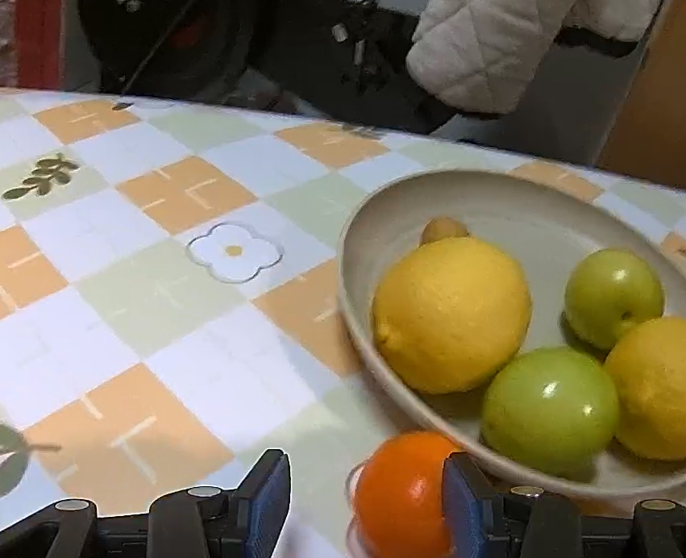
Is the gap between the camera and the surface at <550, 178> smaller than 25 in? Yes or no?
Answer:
yes
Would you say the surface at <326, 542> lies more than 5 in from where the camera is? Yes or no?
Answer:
yes
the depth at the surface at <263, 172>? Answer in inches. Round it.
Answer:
around 13 in
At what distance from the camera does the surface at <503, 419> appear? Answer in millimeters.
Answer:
around 191 mm
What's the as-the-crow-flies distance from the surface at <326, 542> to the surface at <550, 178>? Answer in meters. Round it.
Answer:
around 0.31 m
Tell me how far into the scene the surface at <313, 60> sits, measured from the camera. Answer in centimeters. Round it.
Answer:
around 104 cm
